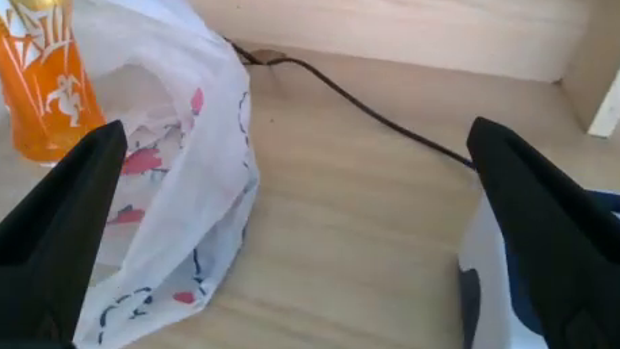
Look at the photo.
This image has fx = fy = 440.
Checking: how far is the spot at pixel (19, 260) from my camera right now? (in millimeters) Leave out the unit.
76
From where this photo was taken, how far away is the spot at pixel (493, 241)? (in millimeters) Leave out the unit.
250
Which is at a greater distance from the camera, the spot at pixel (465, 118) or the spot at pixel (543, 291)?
spot at pixel (465, 118)
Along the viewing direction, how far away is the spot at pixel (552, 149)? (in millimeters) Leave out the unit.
414
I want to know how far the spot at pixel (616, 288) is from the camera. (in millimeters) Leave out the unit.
79
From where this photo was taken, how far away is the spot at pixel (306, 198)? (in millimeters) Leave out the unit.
338
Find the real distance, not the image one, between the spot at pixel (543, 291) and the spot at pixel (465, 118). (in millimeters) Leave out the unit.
372
